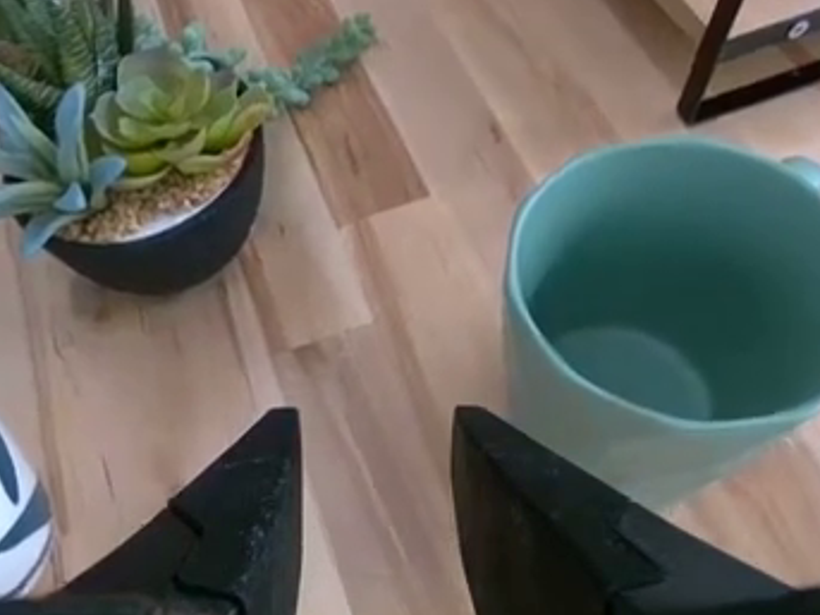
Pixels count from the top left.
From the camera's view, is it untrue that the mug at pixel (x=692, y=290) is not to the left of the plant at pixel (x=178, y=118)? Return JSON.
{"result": "no"}

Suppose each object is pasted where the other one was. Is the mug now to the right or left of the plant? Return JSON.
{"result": "left"}

